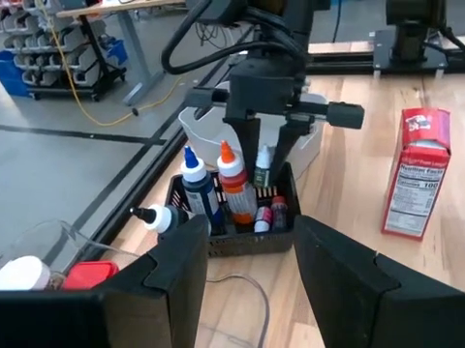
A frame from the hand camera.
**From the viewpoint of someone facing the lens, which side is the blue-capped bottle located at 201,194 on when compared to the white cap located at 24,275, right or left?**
left

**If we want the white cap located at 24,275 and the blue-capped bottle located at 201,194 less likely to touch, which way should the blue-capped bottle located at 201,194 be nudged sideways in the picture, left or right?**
right

